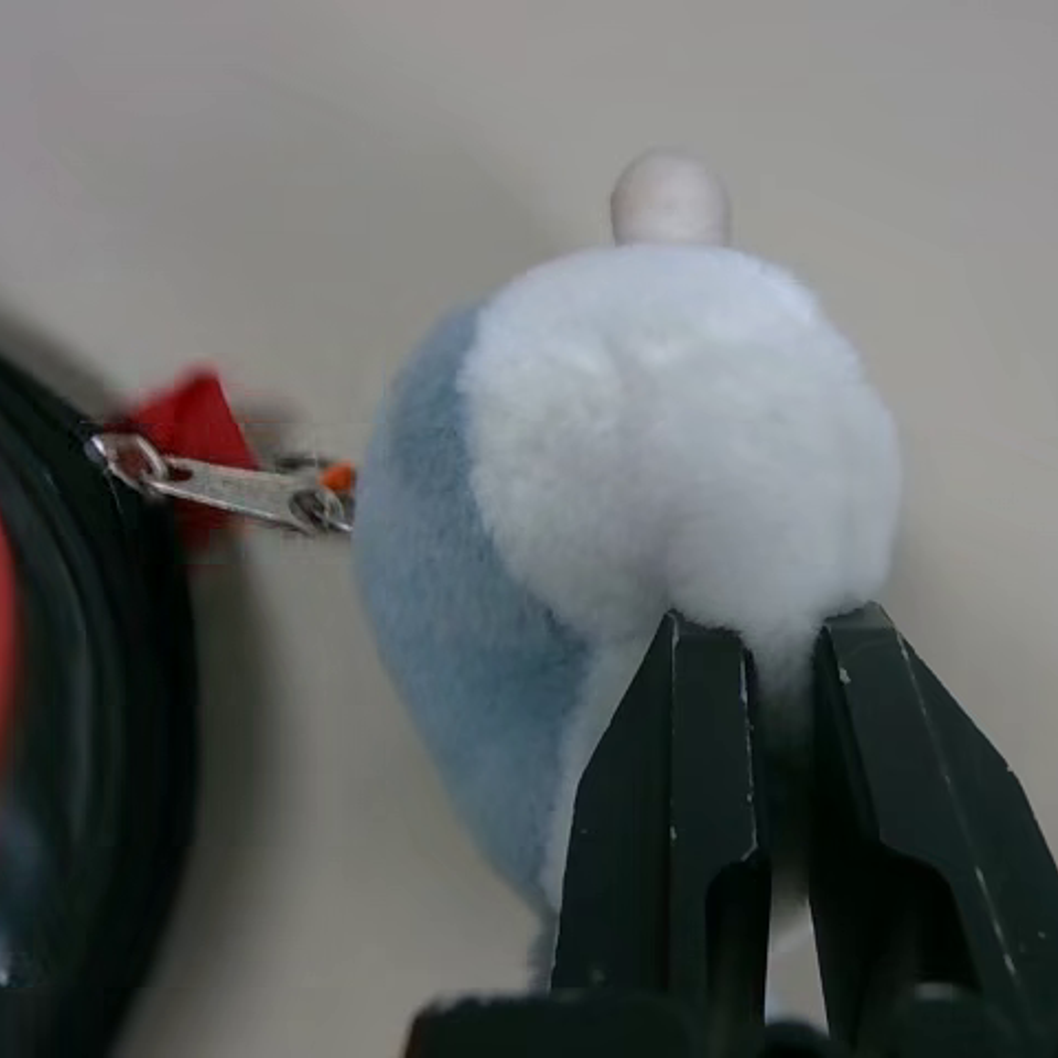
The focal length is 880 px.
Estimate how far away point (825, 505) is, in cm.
8.4
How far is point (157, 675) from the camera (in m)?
0.129
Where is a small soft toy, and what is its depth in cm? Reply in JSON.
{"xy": [640, 435], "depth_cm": 8.6}
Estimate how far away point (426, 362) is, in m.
0.110
